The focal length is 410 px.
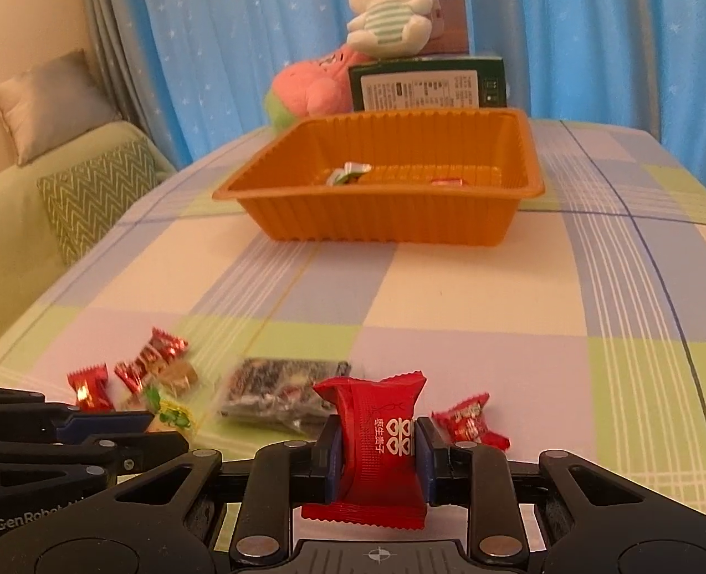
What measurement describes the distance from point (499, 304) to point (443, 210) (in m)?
0.08

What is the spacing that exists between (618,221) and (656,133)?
43.5 cm

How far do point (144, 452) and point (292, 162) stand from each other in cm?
37.4

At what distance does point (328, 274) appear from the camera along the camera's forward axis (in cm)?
33.1

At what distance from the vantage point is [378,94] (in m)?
0.52

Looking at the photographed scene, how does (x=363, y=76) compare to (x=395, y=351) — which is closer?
(x=395, y=351)

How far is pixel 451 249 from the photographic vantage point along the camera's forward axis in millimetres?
332

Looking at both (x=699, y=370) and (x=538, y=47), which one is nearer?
(x=699, y=370)

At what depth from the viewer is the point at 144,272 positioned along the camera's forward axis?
399 millimetres

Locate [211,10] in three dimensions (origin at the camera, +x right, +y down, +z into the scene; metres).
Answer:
(-0.436, -0.846, 1.002)

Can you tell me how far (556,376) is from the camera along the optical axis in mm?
210

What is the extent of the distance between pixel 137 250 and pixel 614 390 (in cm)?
48.6

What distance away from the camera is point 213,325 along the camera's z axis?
302 millimetres

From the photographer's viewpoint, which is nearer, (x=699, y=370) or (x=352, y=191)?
(x=699, y=370)

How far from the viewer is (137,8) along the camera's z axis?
3.582 ft

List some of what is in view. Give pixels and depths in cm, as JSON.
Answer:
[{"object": "striped shirt", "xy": [391, 10], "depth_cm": 47.5}]

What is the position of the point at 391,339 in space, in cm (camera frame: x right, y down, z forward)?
(2.4, 3.3, 25.9)

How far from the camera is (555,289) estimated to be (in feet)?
0.89
